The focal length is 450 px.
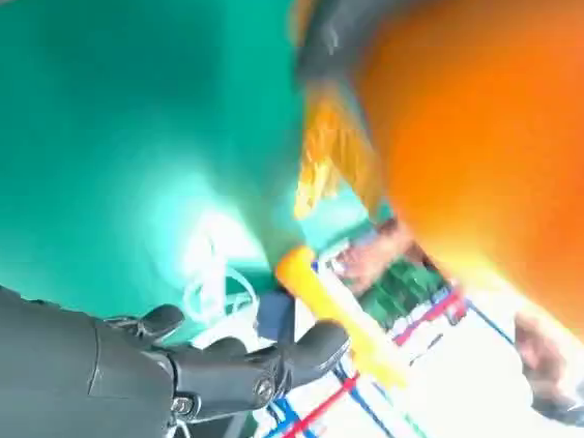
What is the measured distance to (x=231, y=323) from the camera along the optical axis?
81.3cm

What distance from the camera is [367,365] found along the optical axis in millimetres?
682

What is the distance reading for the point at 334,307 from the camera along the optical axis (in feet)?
2.327

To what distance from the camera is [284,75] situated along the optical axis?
17.07 inches

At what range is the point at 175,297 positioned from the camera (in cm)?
61.0

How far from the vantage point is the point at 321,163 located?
1.895 ft

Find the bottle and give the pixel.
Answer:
(522, 155)

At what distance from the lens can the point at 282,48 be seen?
0.405 m
